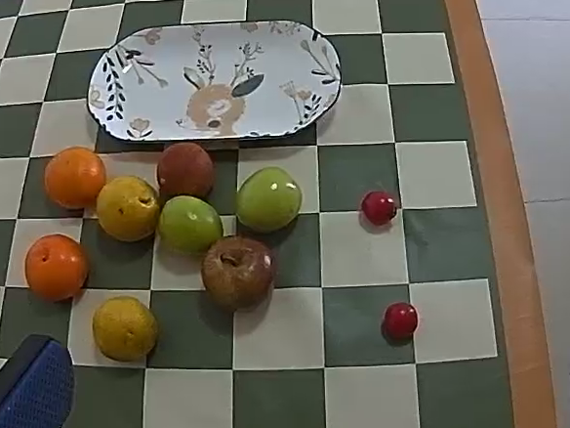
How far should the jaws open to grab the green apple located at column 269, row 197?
5.9 centimetres

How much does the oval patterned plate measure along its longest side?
27.4 centimetres

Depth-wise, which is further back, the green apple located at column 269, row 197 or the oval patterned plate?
The oval patterned plate

